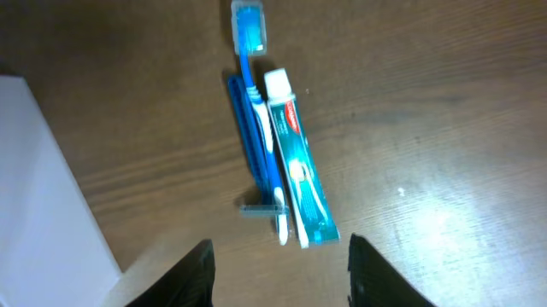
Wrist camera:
wrist-cam gripper alignment to the blue plastic toothbrush at (248, 16): left by 1.7 cm and up by 7.8 cm
the toothpaste tube at (316, 227) side-to-side offset from the gripper axis: right by 3.8 cm
camera range to the blue plastic toothbrush at (248, 16): 19.8 cm
the toothpaste tube at (316, 227) forward separation from the gripper tips along the approach axis: 11.4 cm
